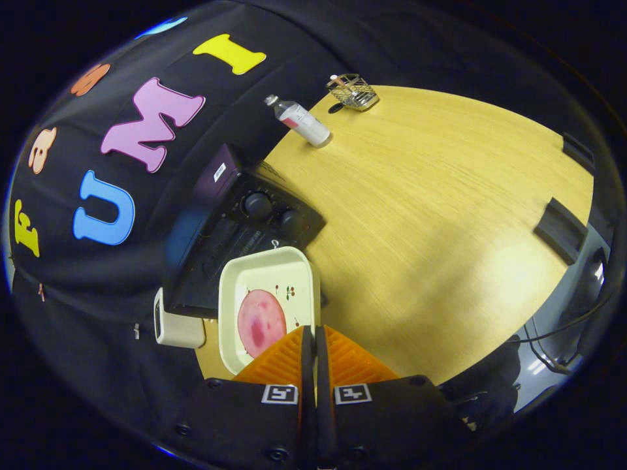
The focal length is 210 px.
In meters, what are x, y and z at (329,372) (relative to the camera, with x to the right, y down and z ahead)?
(0.008, 0.075, 0.082)

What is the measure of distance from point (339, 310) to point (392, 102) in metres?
0.526

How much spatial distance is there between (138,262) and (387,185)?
0.967 metres

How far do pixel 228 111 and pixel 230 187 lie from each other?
588 mm

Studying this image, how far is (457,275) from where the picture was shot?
0.714ft

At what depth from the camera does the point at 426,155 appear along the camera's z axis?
30.0 centimetres

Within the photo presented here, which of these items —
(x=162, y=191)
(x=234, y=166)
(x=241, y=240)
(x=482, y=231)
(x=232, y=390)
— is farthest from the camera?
(x=162, y=191)

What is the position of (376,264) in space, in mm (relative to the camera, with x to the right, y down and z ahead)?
(93, 50, 302)

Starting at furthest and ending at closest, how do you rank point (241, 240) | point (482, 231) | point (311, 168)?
point (311, 168) → point (241, 240) → point (482, 231)

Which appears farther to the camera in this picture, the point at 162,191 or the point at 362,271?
the point at 162,191

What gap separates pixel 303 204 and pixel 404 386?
299 mm

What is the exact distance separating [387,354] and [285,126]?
2.822ft

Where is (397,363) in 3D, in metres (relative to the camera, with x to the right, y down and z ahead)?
(0.113, 0.195, 0.219)

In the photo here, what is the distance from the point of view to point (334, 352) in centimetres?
10.3

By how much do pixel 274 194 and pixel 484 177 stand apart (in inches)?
12.01

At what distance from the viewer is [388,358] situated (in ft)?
0.758

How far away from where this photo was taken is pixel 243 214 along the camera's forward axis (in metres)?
0.283

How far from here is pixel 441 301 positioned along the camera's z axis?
0.721 feet

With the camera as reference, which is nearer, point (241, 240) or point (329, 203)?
point (241, 240)

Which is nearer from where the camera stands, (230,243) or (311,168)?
(230,243)

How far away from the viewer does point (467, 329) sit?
181 mm

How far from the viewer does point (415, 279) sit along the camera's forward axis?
25.4 centimetres

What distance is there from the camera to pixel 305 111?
0.405 metres
